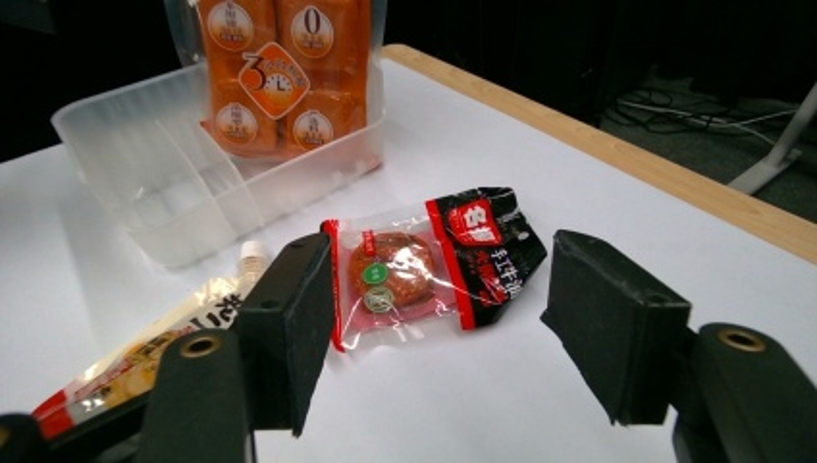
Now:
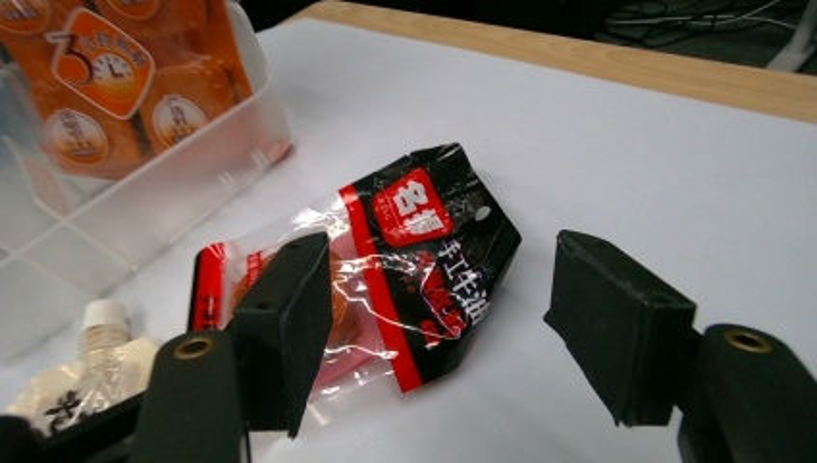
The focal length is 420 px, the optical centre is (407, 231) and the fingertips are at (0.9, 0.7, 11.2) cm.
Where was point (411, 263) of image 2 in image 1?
[473, 257]
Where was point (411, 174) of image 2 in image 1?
[477, 202]
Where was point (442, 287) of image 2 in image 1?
[493, 274]
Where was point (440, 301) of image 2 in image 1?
[491, 282]
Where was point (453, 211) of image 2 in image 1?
[503, 231]
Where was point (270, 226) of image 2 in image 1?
[376, 216]
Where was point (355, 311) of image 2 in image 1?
[432, 280]
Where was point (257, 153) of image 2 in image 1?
[360, 163]
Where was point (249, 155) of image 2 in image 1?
[355, 163]
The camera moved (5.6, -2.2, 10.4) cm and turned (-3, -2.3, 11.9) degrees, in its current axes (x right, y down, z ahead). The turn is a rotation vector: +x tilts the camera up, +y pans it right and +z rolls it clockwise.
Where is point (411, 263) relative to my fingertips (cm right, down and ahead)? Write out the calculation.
In image 1: (473, 257)
Lens distortion: small
Without the rotation = (473, 257) rotated by (3, 2.3, -11.9) degrees = (492, 219)
Parallax in x = 492 − 411 = 81 px
Pixels from centre = 492 − 407 = 85 px
Depth = (focal length × move right − pixels from centre × move ahead) ÷ parallax = (420 × 5.6 − 85 × 10.4) ÷ 81 = (2352 − 884) ÷ 81 = 1468 ÷ 81 = 18.1 cm
Right of the camera = (x − centre x) × depth ÷ focal length = (411 − 407) × 18.1 ÷ 420 = 0.2 cm
Down from the camera = (y − centre y) × depth ÷ focal length = (263 − 231) × 18.1 ÷ 420 = 1.4 cm
From the fingertips = (right, down, depth) − fingertips = (0.2, 1.4, 18.1) − (0.9, 0.7, 11.2) = (-0.7, 0.7, 6.9) cm
If I closed now, would that point be between the fingertips? no
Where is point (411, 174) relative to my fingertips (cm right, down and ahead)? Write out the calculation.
In image 1: (477, 202)
Lens distortion: small
Without the rotation = (477, 202) rotated by (3, 2.3, -11.9) degrees = (485, 164)
Parallax in x = 485 − 411 = 74 px
Pixels from centre = 485 − 407 = 78 px
Depth = (focal length × move right − pixels from centre × move ahead) ÷ parallax = (420 × 5.6 − 78 × 10.4) ÷ 74 = (2352 − 811.2) ÷ 74 = 1540.8 ÷ 74 = 20.8 cm
Right of the camera = (x − centre x) × depth ÷ focal length = (411 − 407) × 20.8 ÷ 420 = 0.2 cm
Down from the camera = (y − centre y) × depth ÷ focal length = (174 − 231) × 20.8 ÷ 420 = -2.8 cm
From the fingertips = (right, down, depth) − fingertips = (0.2, -2.8, 20.8) − (0.9, 0.7, 11.2) = (-0.7, -3.5, 9.6) cm
If I closed now, would that point be between the fingertips? no
